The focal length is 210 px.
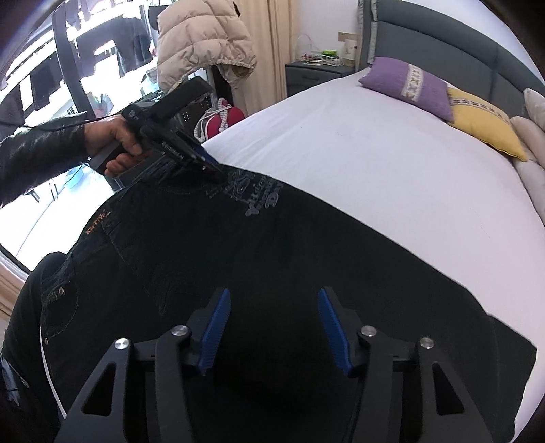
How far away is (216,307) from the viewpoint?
9.9 centimetres

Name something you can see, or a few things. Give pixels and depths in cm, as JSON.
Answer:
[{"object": "flat black denim pants", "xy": [258, 272], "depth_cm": 20.5}]

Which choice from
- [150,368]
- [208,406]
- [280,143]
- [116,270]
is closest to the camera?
[150,368]

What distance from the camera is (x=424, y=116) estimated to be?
19.73 inches

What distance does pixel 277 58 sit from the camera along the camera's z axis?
1099 millimetres

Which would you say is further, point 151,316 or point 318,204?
point 318,204

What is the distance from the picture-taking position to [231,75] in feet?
2.977

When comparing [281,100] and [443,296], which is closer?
[443,296]

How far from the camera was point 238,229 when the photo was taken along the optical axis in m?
0.232

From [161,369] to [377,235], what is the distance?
23.5 centimetres

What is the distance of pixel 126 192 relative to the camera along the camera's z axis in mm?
256

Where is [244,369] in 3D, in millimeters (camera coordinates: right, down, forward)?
(-23, 110, 147)

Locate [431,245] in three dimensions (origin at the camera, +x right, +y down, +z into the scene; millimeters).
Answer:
(225, 14, 233)

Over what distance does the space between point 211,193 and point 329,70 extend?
141.5 cm

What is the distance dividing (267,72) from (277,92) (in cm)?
20.6

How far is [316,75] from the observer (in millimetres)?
1128

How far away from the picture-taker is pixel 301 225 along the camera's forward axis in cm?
22.5

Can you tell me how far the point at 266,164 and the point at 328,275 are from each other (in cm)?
22.8
